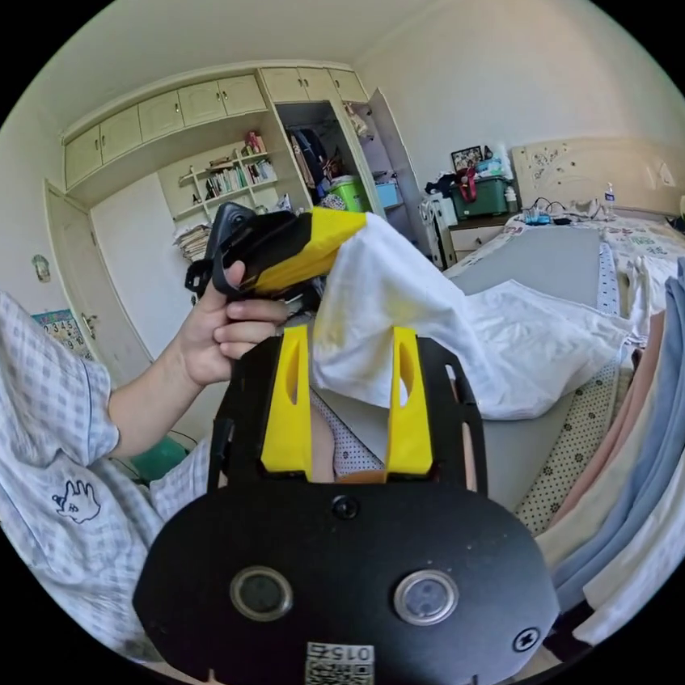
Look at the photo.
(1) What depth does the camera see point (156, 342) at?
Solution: Looks like 2628mm.
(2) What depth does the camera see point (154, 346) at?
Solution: Looks like 2626mm.
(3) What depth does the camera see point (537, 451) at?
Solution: Looks like 257mm.
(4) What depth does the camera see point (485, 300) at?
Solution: Looks like 628mm.
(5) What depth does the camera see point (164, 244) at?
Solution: Looks like 2393mm.
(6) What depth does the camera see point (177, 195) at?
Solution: Looks like 2272mm.
